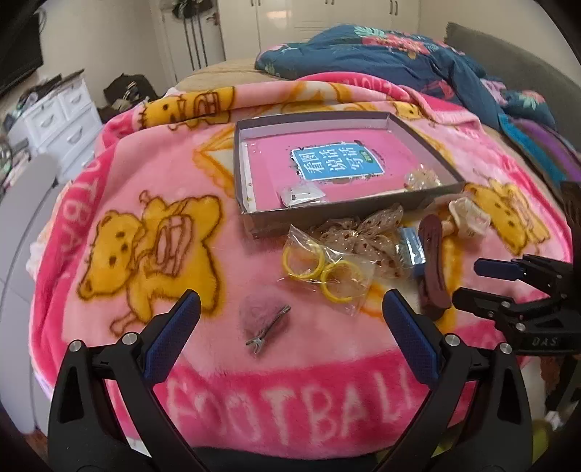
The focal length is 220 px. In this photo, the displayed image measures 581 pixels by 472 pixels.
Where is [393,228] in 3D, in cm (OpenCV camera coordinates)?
(10.4, -0.3, 21.1)

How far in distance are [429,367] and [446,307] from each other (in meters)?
0.127

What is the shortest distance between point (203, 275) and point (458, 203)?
0.294 meters

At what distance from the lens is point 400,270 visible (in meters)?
0.189

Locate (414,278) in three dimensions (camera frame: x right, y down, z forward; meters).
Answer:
(0.121, 0.046, 0.191)

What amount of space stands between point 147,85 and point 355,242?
2290 mm

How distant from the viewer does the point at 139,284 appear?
193 mm

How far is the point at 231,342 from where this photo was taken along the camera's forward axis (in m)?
0.161

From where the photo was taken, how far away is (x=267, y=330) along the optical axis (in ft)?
0.511

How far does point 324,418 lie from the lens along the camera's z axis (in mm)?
125

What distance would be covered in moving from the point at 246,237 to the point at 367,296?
13.7 centimetres

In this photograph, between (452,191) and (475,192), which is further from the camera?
(475,192)

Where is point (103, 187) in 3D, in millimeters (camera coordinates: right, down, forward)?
(-298, -70, 258)

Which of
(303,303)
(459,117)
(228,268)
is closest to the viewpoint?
(303,303)

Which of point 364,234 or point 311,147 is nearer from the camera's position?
point 364,234

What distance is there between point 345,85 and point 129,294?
1.908 ft

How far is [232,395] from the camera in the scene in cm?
13.2

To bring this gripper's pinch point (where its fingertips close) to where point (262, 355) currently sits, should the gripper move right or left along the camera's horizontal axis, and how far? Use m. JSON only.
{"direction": "left", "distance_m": 0.022}

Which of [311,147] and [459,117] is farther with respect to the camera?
[459,117]

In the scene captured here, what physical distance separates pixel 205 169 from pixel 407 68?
63.1 cm

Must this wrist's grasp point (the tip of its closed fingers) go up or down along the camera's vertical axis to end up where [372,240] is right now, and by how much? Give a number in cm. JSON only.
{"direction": "up", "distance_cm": 2.6}

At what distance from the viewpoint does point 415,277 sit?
0.623 ft

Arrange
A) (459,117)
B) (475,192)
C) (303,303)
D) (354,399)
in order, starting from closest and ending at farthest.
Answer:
(354,399), (303,303), (475,192), (459,117)

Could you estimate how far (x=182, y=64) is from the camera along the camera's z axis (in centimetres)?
220.6

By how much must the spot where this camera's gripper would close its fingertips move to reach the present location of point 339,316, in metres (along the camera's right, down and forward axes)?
(0.042, 0.037, 0.047)

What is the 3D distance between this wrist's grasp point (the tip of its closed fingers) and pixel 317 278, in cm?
6.2

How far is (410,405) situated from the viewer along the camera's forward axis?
12.6 centimetres
